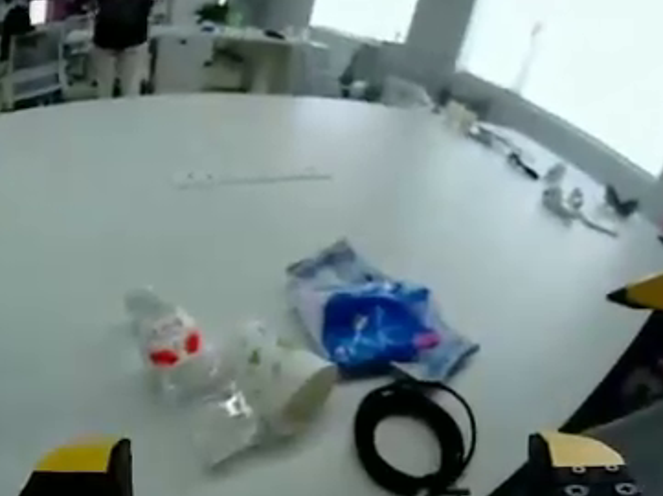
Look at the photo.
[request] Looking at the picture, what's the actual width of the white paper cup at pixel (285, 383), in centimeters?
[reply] Edge to edge, the white paper cup at pixel (285, 383) spans 8.1 cm.
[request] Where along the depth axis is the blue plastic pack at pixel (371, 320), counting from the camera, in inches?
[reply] The estimated depth of the blue plastic pack at pixel (371, 320) from the camera is 15.5 in.
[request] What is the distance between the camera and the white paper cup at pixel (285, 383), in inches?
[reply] The range from the camera to the white paper cup at pixel (285, 383) is 11.0 in.
